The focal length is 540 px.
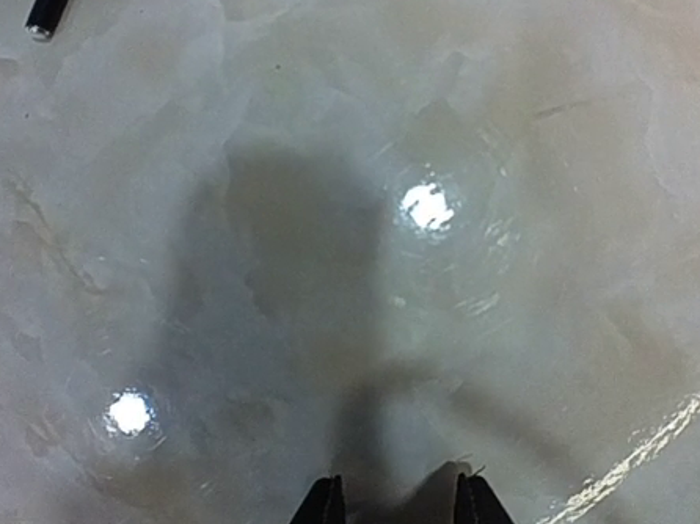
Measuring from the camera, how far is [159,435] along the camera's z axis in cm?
10.0

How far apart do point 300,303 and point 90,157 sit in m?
0.05

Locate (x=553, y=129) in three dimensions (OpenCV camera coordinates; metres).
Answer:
(0.039, -0.025, 0.096)

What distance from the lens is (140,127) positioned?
9.7 centimetres

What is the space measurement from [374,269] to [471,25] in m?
0.05

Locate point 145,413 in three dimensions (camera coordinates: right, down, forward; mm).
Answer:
(-41, 30, 99)

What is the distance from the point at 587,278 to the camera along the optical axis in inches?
3.82

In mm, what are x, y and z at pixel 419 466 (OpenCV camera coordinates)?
(13, 40, 99)

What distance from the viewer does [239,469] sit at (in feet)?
0.33

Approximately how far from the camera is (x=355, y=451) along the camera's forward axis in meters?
0.10

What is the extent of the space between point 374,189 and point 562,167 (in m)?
0.04

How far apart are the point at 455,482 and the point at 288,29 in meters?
0.10

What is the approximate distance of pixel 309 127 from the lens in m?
0.10

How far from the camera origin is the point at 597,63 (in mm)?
95

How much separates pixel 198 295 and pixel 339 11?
0.06 metres

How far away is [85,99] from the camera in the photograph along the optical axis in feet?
0.32

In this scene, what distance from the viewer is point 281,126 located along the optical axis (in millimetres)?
97

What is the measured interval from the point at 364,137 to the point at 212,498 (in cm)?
7.8
